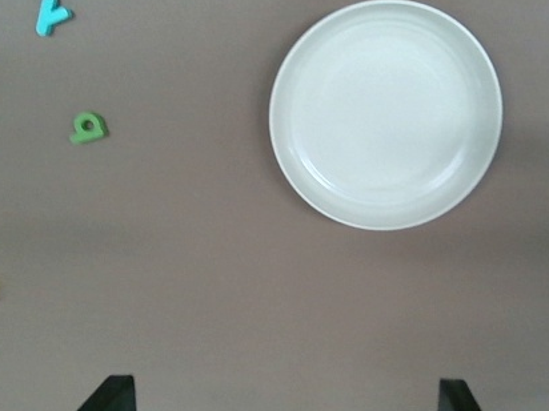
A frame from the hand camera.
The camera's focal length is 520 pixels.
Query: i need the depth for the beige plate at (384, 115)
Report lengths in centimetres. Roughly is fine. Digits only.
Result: 45
